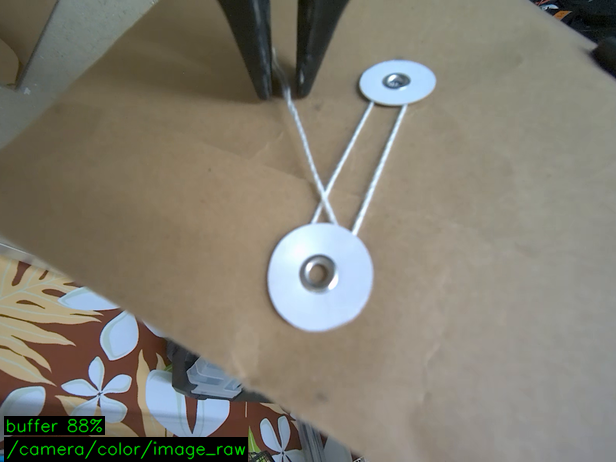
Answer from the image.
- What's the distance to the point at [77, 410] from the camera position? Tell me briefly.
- About 34.1 centimeters.
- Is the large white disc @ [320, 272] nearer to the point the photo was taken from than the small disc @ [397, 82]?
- yes
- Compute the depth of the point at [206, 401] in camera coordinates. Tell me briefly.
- The point at [206, 401] sits about 50.5 centimeters away.
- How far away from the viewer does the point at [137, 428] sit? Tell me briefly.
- Maybe 38.5 centimeters.
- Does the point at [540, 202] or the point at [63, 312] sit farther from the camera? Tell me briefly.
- My answer is the point at [63, 312].
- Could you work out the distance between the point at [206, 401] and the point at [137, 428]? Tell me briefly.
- Roughly 13.9 centimeters.
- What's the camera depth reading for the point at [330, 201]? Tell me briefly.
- Depth: 7.6 centimeters.
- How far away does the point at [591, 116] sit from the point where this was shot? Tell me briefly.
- Approximately 9.4 centimeters.
